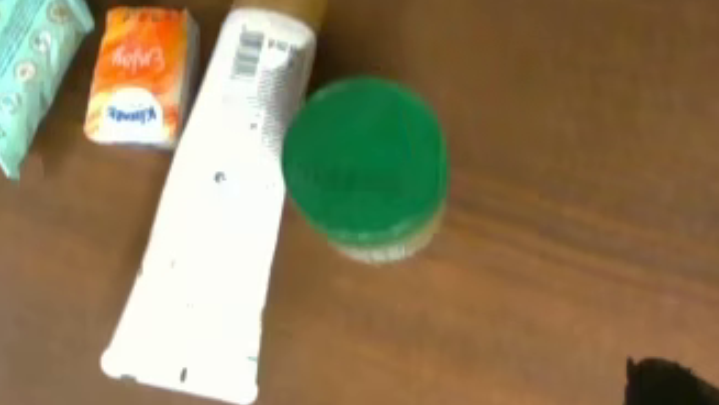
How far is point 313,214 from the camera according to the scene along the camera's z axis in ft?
0.940

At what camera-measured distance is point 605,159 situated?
14.47 inches

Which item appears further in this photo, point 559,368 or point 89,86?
point 89,86

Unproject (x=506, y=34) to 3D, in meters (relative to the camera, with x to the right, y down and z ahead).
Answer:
(0.076, -0.089, 0.385)

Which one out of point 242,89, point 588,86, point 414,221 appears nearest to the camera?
point 414,221

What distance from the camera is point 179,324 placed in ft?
1.109

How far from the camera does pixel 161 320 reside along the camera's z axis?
33.6 centimetres

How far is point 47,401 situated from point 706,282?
32.7 centimetres

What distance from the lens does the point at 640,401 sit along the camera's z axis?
0.098m

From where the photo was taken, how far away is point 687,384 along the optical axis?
91mm

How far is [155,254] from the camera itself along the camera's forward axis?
1.116 ft

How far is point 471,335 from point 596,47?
15.9cm

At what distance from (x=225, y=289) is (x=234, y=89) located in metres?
0.097

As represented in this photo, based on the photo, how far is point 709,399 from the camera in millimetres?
86

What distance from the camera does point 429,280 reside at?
36.3 cm

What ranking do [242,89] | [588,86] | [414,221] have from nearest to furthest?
[414,221] < [242,89] < [588,86]

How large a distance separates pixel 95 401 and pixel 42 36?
7.80 inches

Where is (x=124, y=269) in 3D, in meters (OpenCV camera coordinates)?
(-0.128, 0.036, 0.377)

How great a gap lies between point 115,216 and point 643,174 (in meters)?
0.270

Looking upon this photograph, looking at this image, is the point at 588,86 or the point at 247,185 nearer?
the point at 247,185

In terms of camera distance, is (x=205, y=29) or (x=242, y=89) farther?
(x=205, y=29)

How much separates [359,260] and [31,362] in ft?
0.605

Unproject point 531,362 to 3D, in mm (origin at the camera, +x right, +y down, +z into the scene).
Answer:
(77, 72, 352)
